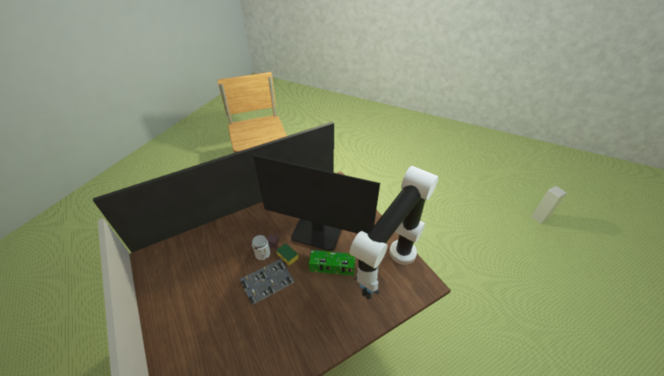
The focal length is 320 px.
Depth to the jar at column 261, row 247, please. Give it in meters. 1.41
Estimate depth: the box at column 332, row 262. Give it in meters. 1.39
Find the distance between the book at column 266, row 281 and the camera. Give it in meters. 1.38
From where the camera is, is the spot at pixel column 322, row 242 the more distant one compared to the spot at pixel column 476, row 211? no
